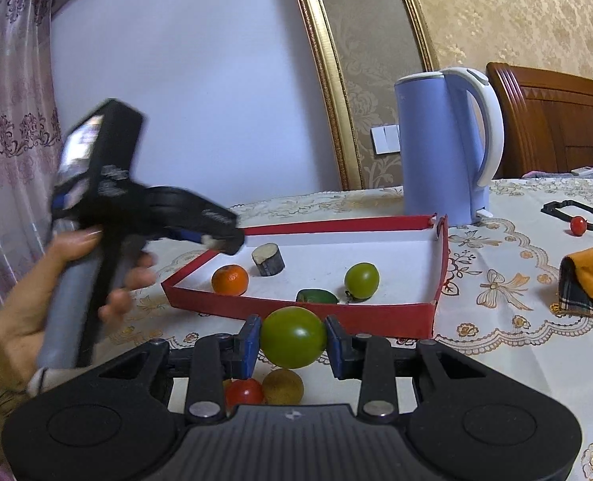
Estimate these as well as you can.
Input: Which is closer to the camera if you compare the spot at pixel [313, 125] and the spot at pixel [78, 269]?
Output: the spot at pixel [78, 269]
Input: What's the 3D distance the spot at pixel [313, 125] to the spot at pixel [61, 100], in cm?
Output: around 126.3 cm
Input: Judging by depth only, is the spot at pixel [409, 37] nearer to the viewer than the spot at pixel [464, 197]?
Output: no
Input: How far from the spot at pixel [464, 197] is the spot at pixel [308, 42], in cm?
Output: around 84.8 cm
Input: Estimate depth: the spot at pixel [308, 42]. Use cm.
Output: around 89.2 cm
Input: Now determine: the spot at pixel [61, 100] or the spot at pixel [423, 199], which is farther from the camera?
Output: the spot at pixel [61, 100]
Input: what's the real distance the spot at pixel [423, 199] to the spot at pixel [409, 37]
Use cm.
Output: around 73.8 cm
